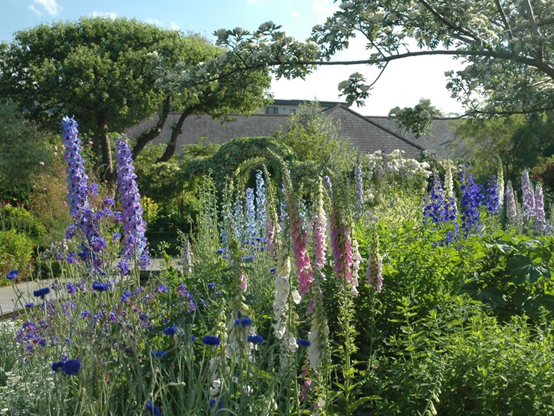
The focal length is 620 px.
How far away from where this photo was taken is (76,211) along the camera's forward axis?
4335mm

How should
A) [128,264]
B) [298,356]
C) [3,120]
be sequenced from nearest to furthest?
[298,356], [128,264], [3,120]

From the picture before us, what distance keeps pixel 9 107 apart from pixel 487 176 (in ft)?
53.7

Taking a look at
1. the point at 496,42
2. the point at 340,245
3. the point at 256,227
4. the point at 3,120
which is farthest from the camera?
the point at 3,120

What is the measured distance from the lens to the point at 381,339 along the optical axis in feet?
12.3

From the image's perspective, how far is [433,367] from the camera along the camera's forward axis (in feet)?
9.62

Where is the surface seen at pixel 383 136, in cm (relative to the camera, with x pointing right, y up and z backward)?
(611, 407, -3528)

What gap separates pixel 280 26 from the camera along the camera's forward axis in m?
5.50

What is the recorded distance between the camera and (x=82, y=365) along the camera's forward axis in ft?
7.33

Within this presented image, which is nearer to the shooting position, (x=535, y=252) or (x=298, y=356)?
(x=298, y=356)

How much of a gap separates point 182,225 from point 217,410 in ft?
62.4

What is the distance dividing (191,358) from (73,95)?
2200cm

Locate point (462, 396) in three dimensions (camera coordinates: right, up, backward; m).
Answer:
(0.94, -0.95, -3.09)

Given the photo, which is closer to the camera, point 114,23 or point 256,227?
point 256,227

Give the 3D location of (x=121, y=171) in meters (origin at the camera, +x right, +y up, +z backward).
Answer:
(-1.15, 0.27, -4.62)

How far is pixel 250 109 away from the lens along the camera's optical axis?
27.3 m

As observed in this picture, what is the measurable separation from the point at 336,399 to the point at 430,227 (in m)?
2.14

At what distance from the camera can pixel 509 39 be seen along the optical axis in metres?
5.70

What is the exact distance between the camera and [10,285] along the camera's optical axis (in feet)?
40.0

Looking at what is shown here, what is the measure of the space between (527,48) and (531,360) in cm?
305

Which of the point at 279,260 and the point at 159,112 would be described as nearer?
the point at 279,260

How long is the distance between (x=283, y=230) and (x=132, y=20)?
77.4 feet

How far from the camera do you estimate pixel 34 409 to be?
2503mm
